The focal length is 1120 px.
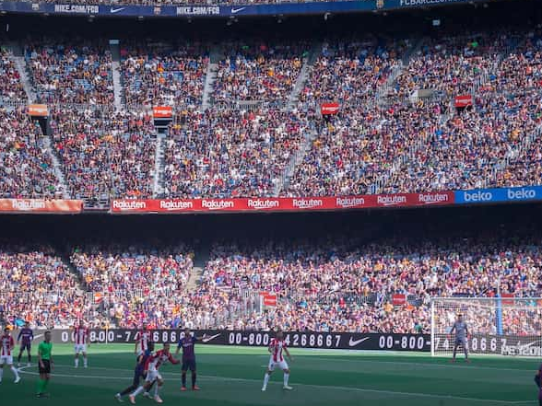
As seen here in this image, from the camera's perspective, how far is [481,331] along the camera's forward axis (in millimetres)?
54814

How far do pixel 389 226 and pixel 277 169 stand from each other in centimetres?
781

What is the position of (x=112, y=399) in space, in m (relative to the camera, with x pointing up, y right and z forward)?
(-5.69, -4.57, 32.63)

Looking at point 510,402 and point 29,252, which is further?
point 29,252

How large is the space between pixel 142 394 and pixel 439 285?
31963 mm

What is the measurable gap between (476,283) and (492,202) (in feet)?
15.0

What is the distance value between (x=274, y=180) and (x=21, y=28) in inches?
877

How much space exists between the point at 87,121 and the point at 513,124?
27.6 meters

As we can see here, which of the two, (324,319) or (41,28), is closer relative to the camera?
(324,319)

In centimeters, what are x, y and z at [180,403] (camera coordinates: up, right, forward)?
(-558, -252, 3120)

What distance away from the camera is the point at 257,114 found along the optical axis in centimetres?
7346

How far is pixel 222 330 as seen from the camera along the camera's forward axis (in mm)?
64707

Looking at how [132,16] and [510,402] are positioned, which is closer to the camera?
[510,402]

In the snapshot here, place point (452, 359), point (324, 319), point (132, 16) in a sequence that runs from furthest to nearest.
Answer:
1. point (132, 16)
2. point (324, 319)
3. point (452, 359)

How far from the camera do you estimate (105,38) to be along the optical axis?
7921 cm

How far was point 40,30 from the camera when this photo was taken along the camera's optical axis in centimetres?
7868

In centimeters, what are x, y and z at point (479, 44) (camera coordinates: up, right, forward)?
(1027, 1351, 7181)

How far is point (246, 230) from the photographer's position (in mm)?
72292

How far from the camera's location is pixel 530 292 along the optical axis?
58808 mm

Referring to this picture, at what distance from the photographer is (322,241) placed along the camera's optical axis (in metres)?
70.0

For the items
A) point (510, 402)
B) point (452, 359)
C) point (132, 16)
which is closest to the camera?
point (510, 402)

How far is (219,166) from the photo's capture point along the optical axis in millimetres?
70757

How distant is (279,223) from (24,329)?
92.9 feet
